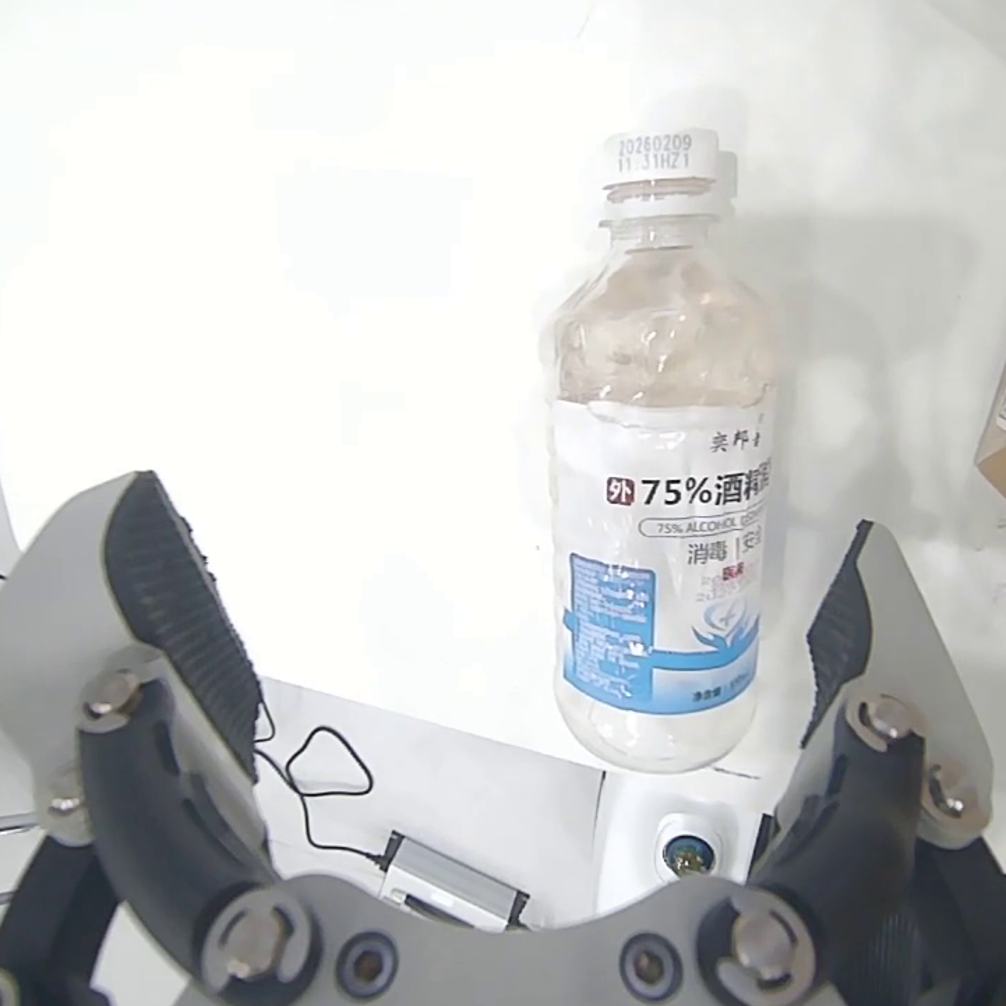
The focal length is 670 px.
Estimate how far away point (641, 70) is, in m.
0.187
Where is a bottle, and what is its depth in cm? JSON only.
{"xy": [660, 349], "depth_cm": 15.4}
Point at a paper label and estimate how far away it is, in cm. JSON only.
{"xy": [660, 497], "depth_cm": 16.3}
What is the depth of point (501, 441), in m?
0.242
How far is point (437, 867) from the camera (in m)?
1.183
